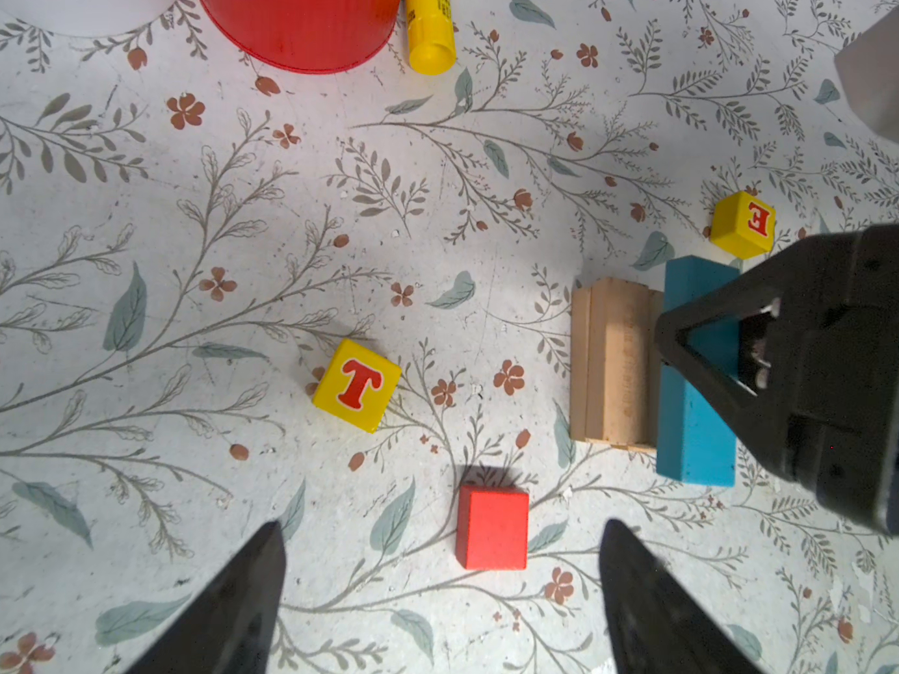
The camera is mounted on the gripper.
Pulling the tape roll to centre it in the picture: is the trailing edge its right or left side?
Left.

Relative to the tape roll, does the gripper go toward or away from it when sliding slightly left in the camera's view?
Toward.

Rotating the picture 90 degrees counterclockwise, which would sit farther right, the small red cube at (490, 509) or the tape roll?
The small red cube.

Trimming the image upward from its lower edge, which of the small red cube at (490, 509) or the yellow cube at (360, 379) is the last to be trimmed off?
The yellow cube.

